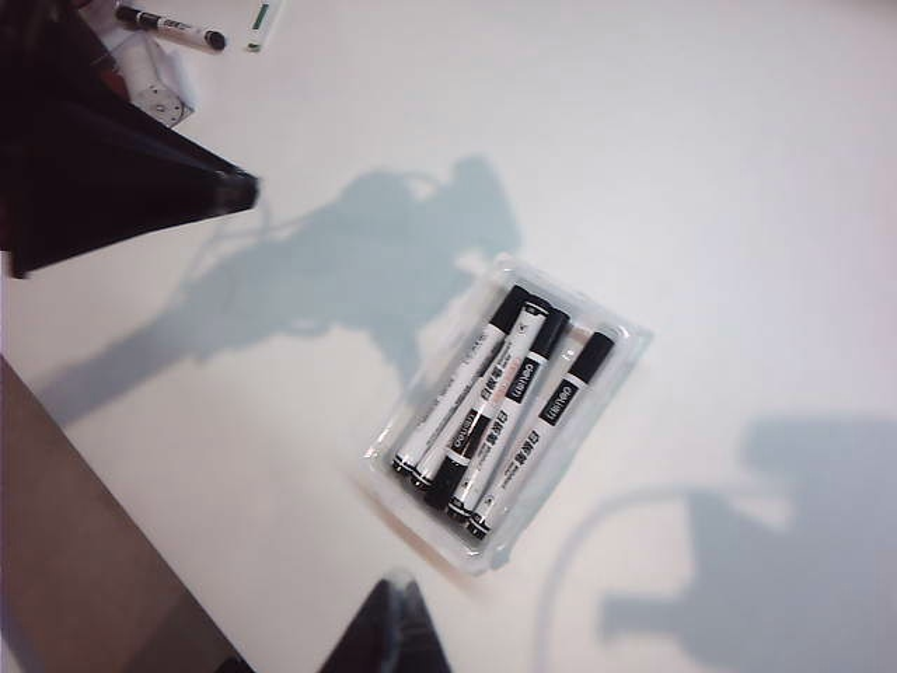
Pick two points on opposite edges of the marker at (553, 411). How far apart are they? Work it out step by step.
Real size ≈ 14.2 cm
Endpoints: (475, 534), (603, 335)
Apparent size = √((603 - 475)² + (534 - 335)²) = 237 px
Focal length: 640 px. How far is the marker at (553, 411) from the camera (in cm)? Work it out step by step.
Depth = focal length × real size / apparent size = 640 × 14.2 / 237 = 38.3 cm
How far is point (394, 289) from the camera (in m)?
0.46
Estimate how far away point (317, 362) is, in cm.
46.4
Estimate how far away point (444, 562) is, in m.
0.40
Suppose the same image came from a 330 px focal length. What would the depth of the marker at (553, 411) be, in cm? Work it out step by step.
Depth = focal length × real size / apparent size = 330 × 14.2 / 237 = 19.8 cm
